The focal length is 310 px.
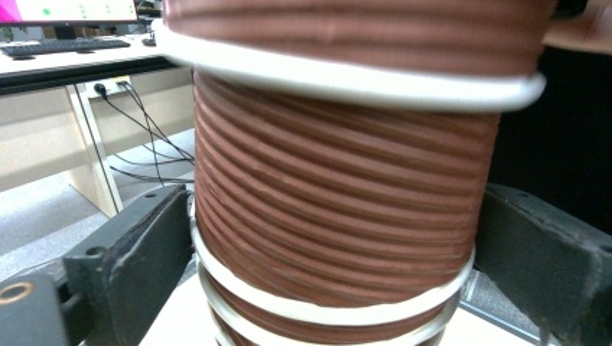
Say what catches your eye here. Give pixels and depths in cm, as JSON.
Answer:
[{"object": "ribbed cup wall", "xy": [339, 216], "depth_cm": 5.2}]

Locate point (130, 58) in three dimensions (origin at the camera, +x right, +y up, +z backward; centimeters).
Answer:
(-48.6, 32.0, -86.2)

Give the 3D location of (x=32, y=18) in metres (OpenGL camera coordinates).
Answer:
(-1.111, 0.633, -1.266)

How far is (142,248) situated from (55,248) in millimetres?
1615

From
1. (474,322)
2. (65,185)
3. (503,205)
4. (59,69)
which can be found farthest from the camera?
(65,185)

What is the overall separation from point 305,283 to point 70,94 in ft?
4.759

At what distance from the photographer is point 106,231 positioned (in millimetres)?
65

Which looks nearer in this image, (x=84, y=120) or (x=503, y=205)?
(x=503, y=205)

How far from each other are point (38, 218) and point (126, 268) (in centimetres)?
185.8

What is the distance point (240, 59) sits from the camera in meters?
0.047

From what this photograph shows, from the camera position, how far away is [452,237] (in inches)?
2.36

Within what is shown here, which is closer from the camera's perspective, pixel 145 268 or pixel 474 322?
pixel 145 268

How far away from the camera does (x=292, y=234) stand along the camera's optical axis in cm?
5.5

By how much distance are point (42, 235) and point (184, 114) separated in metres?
0.811

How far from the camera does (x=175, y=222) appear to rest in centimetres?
8.2

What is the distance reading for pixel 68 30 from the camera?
1441mm

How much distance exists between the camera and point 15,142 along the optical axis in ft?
3.593

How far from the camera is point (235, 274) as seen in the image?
6.4 cm
